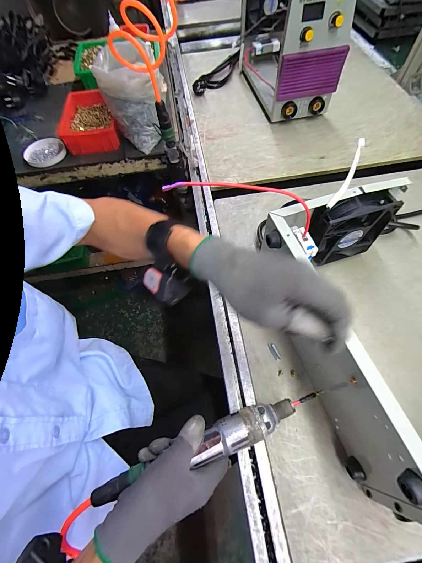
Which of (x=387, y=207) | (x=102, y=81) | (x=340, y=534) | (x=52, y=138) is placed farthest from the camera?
(x=52, y=138)

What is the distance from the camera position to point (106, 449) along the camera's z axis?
1.353ft

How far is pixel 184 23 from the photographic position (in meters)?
1.046

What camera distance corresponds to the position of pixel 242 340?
16.85 inches

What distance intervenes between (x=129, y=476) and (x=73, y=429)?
9.6cm

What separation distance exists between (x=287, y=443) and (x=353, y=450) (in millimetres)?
81

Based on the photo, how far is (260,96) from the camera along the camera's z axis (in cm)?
76.6

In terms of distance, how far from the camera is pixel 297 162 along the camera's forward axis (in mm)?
639

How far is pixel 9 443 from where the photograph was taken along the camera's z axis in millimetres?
241

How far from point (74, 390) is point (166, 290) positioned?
0.729ft

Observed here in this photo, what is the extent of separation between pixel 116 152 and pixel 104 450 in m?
0.638

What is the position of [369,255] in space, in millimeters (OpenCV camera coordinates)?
(295, -49, 490)

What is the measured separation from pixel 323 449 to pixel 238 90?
0.926 m

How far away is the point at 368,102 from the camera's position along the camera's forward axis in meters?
0.739

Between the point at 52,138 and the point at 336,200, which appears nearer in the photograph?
the point at 336,200

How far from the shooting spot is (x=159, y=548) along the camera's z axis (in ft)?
2.875

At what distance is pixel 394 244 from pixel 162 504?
552 millimetres

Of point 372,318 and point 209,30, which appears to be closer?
point 372,318

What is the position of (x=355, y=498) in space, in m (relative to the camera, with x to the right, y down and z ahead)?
(0.177, 0.266, 0.323)

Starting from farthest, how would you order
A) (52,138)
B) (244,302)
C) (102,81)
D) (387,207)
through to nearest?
(52,138) → (102,81) → (387,207) → (244,302)

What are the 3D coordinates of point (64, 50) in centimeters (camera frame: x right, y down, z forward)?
(-50.9, -79.9, 91.1)

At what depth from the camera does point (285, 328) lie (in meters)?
0.240

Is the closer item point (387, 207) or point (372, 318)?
point (387, 207)
